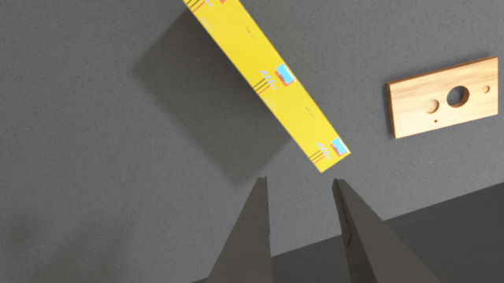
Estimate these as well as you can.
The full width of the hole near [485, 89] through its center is 0.4 in.
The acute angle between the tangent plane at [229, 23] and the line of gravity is 90 deg.
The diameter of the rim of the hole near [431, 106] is 0.8 in.
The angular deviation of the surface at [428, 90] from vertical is 90 deg.
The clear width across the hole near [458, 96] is 1.1 in.
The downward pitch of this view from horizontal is 68 deg.
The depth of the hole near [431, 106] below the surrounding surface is 0.2 in.
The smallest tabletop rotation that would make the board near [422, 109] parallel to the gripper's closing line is 16 deg.
